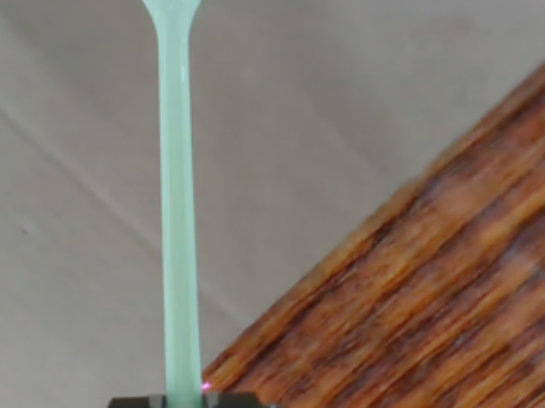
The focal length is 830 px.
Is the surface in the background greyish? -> Yes, it is greyish
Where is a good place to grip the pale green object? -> Along its long, narrow shaft
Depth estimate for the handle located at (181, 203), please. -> 16.9 cm
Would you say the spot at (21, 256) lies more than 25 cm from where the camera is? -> Yes
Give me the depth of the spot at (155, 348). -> 36.0 cm
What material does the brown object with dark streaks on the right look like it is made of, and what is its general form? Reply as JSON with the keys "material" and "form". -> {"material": "wood", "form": "board"}
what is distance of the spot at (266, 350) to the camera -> 37.7 cm
